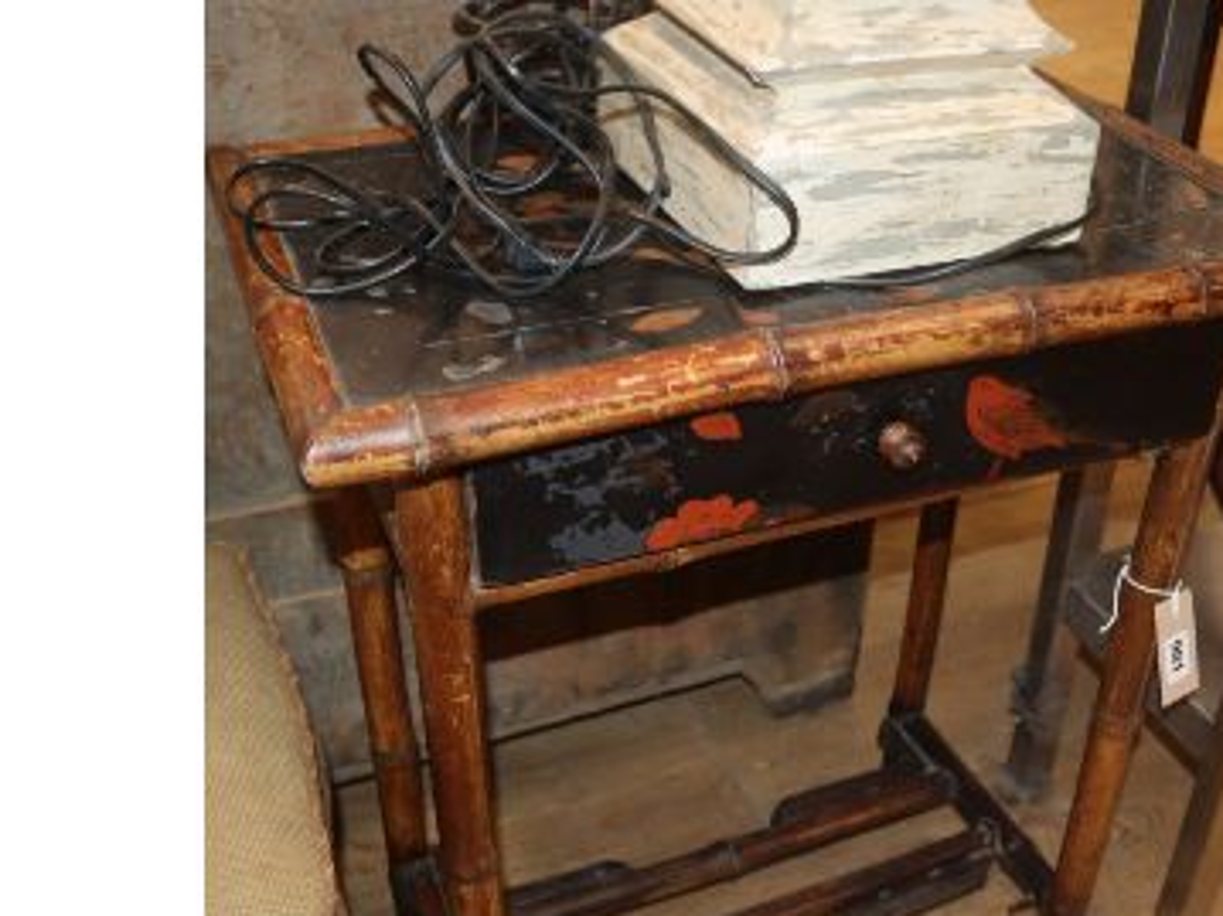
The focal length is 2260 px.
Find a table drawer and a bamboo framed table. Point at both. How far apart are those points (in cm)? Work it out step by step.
Table drawer: pixel (839, 454), depth: about 139.8 cm
Bamboo framed table: pixel (730, 471), depth: about 137.0 cm
Gap across the image: about 6.8 cm
Depth gap = 139.8 - 137.0 = 2.8 cm
Total distance = sqrt(gap across the image^2 + depth gap^2) = sqrt(6.8^2 + 2.8^2) = 7.4 cm
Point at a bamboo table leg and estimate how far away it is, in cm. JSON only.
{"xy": [465, 825], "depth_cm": 148.4}
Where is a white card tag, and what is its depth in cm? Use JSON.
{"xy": [1177, 648], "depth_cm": 169.7}
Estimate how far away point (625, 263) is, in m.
1.415
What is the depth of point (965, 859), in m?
1.978
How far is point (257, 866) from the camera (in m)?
1.371
